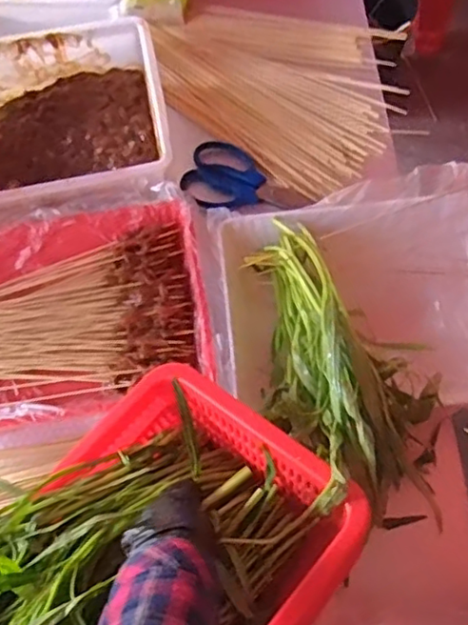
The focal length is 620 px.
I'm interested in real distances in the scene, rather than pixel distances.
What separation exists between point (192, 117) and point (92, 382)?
1.334 ft

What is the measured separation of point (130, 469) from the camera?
2.003 ft

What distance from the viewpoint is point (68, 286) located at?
0.771 meters

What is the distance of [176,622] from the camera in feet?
1.182

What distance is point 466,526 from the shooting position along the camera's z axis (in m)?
0.696

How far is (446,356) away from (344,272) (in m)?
0.164

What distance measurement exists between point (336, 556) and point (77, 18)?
0.784 metres

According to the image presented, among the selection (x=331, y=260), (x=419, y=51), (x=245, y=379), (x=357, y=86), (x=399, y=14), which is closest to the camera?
(x=245, y=379)

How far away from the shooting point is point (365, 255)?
0.798 m

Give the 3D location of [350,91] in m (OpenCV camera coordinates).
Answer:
(0.168, -0.307, 0.940)

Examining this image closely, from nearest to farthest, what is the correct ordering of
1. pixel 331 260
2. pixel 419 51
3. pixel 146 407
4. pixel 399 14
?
pixel 146 407, pixel 331 260, pixel 399 14, pixel 419 51

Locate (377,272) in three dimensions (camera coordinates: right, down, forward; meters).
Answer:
(0.181, -0.046, 0.795)

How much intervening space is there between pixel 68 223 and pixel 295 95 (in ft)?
1.239

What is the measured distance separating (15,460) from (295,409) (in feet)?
1.218

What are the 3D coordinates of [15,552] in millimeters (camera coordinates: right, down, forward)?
(-197, 217, 546)

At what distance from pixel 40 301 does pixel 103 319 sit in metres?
0.082

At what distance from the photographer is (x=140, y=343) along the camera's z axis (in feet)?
2.450

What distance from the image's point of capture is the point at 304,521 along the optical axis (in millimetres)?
585

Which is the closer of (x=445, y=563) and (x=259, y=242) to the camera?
(x=445, y=563)

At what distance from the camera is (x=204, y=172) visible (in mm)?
887

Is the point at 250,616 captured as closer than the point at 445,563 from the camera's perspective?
Yes

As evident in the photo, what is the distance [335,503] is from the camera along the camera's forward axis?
0.535 m

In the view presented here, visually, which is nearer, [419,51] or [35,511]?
[35,511]
